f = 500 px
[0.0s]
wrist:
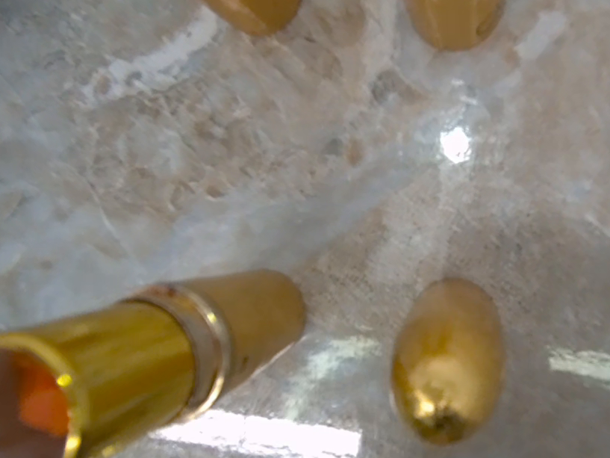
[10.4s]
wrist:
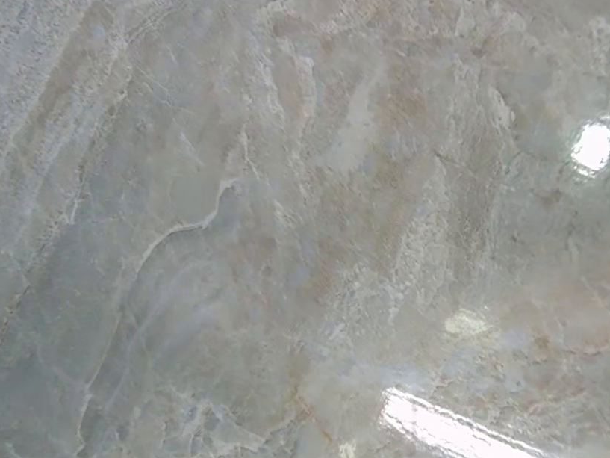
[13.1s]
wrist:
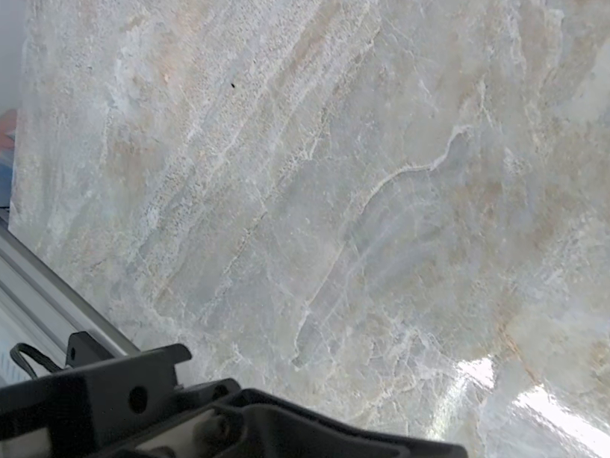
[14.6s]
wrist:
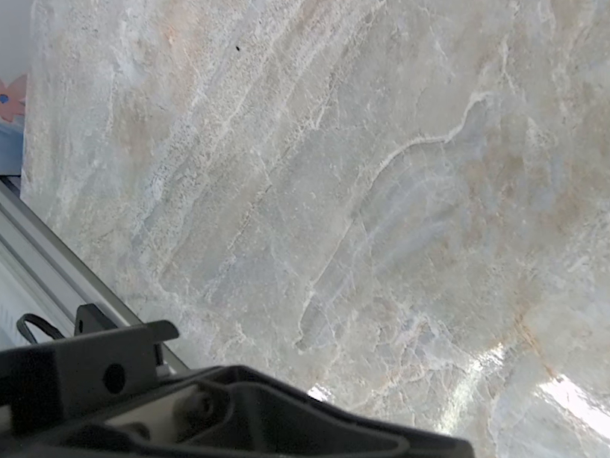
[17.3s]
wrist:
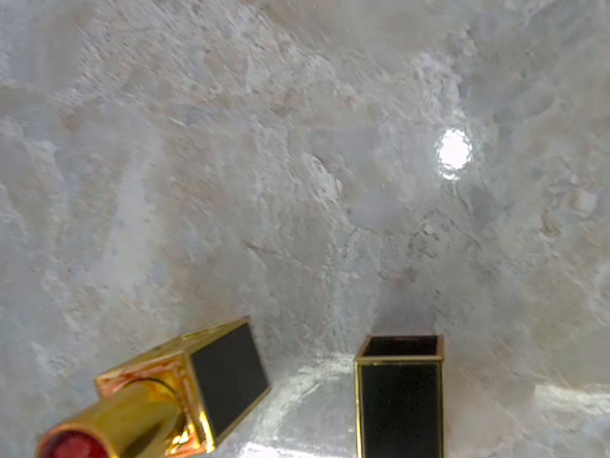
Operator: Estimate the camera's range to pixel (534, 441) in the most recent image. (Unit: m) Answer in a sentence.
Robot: In camera coordinates, pixel (534, 441) in the most recent image has a depth of 0.13 m.
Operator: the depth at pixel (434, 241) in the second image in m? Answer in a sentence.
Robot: The camera sees pixel (434, 241) in the second image at a depth of 0.19 m.
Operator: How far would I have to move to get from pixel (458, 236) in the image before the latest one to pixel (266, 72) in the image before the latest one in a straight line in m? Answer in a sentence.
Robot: distance from pixel (458, 236) in the image before the latest one to pixel (266, 72) in the image before the latest one is roughly 0.14 m
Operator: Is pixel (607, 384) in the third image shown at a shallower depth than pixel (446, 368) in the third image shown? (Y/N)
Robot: Y
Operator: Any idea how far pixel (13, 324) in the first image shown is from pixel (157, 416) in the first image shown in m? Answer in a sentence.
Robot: Going straight from pixel (13, 324) in the first image shown to pixel (157, 416) in the first image shown covers 0.08 m.
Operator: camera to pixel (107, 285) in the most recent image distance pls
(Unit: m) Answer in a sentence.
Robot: Pixel (107, 285) in the most recent image lies at roughly 0.17 m from the camera.
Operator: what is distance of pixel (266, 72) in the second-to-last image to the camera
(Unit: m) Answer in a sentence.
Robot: The estimated depth of pixel (266, 72) in the second-to-last image from the camera is 0.30 m.
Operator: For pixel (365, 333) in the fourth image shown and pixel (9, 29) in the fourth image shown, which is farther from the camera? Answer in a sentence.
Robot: As for pixel (365, 333) in the fourth image shown and pixel (9, 29) in the fourth image shown, the farther away is pixel (9, 29) in the fourth image shown.
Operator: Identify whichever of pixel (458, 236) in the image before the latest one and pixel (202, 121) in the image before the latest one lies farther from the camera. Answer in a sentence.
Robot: Of pixel (458, 236) in the image before the latest one and pixel (202, 121) in the image before the latest one, the camera is farther from pixel (202, 121) in the image before the latest one.
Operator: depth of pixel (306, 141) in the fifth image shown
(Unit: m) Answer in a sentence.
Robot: Pixel (306, 141) in the fifth image shown has a depth from the camera of 0.15 m.
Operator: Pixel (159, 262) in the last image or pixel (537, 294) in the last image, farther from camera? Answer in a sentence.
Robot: Between pixel (159, 262) in the last image and pixel (537, 294) in the last image, the greater distance from the camera belongs to pixel (159, 262) in the last image.
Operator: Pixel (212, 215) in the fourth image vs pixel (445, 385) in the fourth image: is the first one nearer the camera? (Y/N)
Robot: N
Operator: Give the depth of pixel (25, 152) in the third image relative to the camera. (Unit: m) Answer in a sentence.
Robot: Looking through the camera, pixel (25, 152) in the third image is about 0.51 m away.
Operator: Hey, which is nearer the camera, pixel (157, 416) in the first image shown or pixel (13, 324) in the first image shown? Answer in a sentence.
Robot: Comparing pixel (157, 416) in the first image shown and pixel (13, 324) in the first image shown, the smaller distance from the camera belongs to pixel (157, 416) in the first image shown.
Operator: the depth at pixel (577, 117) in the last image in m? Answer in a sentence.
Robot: Measured from the camera, pixel (577, 117) in the last image is 0.13 m away.
